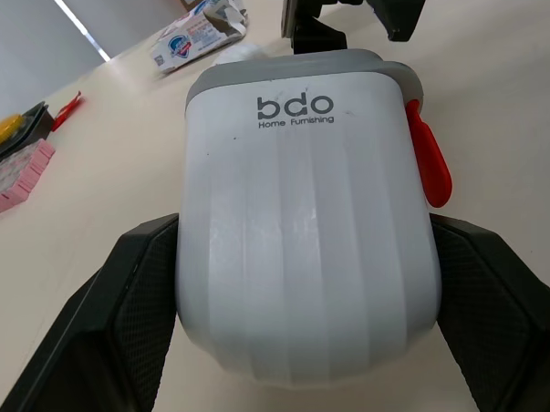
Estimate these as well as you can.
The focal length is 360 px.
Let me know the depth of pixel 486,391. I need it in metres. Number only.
0.067
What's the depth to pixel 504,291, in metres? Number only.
0.062
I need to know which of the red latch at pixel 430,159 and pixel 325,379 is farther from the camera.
red latch at pixel 430,159
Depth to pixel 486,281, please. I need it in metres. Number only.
0.066
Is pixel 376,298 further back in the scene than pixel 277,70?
no
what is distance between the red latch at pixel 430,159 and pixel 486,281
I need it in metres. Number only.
0.051
